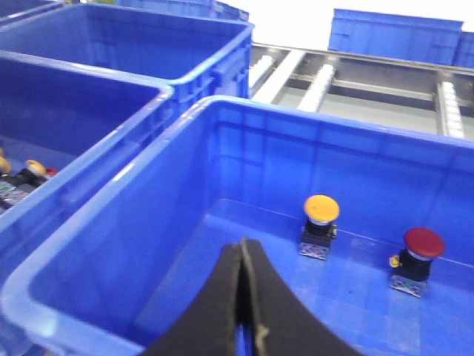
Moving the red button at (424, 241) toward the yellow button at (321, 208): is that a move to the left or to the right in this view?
left
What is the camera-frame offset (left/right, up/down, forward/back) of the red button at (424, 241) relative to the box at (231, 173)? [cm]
right: 20.0cm, then down: 6.8cm, then back: 12.5cm
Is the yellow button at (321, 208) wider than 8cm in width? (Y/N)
N
